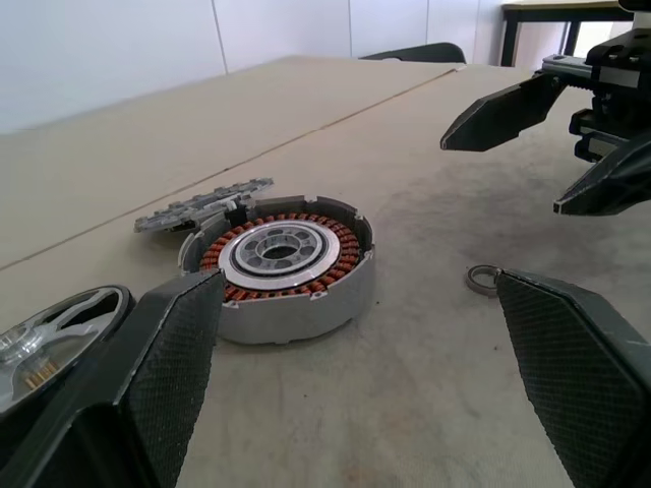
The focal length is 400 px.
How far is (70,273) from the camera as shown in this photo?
23.9 centimetres

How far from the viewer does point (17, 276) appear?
244mm

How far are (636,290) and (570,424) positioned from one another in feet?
0.496

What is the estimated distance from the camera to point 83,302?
17.3 centimetres

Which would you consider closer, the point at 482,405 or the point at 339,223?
the point at 482,405

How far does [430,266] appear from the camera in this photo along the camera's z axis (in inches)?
8.33

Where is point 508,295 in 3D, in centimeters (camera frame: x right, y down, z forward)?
(4.4, 1.2, 9.6)

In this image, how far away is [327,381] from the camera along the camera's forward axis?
0.157 metres

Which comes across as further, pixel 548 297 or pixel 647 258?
pixel 647 258

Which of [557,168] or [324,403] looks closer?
[324,403]

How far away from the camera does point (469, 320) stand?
0.177 m

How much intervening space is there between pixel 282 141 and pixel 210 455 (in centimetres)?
32.4

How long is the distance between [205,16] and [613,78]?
27.49 inches

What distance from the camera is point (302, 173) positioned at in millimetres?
330

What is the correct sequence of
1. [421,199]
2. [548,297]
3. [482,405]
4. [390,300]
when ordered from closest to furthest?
[548,297]
[482,405]
[390,300]
[421,199]

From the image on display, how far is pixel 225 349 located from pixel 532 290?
132 millimetres

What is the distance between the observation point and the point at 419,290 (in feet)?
0.647

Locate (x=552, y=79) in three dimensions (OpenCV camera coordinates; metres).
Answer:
(0.126, -0.093, 0.219)

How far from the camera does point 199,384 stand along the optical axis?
84 millimetres

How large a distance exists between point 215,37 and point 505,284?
778 millimetres

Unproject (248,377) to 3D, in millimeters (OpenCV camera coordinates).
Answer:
(-31, 54, 162)

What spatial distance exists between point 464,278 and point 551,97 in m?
0.119

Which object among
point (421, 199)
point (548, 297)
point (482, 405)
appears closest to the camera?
point (548, 297)
